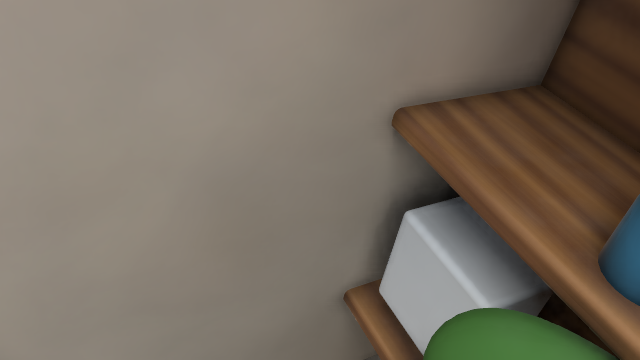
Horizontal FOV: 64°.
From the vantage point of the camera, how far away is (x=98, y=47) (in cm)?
41.3

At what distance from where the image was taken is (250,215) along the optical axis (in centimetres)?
62.1

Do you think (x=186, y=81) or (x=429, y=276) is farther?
(x=429, y=276)

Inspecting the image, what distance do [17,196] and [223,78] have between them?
0.21 metres

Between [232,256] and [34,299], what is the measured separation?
222 mm

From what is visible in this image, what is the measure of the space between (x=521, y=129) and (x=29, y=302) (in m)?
0.59

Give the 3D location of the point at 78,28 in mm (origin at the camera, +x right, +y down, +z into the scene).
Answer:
(-186, -117, 397)

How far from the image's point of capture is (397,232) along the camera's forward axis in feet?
2.63

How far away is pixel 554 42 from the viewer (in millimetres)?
680

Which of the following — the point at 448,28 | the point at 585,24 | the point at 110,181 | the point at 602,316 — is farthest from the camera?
the point at 585,24

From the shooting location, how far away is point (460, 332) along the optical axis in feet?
1.48

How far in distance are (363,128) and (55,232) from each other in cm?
35.0

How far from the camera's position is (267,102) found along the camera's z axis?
1.723 ft

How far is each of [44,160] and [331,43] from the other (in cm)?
28.8

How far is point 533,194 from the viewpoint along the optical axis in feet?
1.73

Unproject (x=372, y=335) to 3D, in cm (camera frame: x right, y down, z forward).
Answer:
(8.0, 23.8, 78.9)

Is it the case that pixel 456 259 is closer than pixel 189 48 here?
No

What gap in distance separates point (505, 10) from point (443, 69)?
0.315 feet

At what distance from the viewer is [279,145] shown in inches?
22.46

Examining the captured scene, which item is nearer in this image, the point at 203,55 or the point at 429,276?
the point at 203,55

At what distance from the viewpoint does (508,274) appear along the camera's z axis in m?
0.64

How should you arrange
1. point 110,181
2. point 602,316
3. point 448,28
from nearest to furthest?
point 602,316 → point 110,181 → point 448,28

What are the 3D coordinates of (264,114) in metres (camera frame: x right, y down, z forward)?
(-0.058, -0.068, 0.533)
